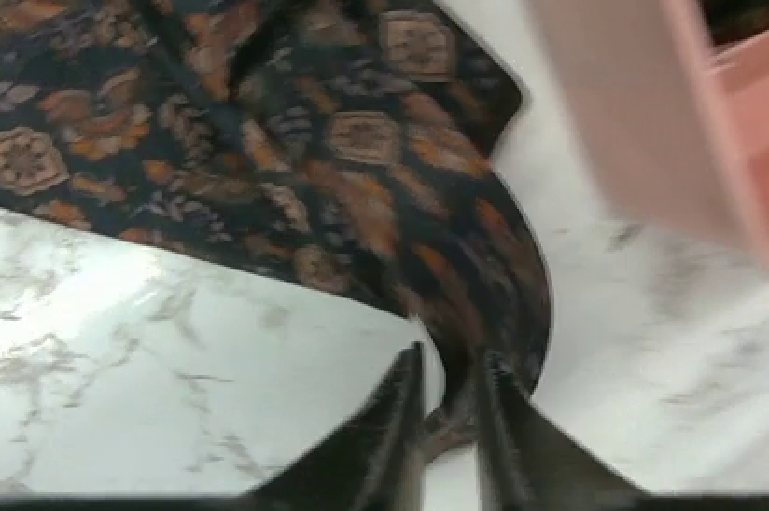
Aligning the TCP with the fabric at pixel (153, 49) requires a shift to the left.
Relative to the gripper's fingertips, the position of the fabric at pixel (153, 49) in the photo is higher.
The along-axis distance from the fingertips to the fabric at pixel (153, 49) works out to 8.4 cm.
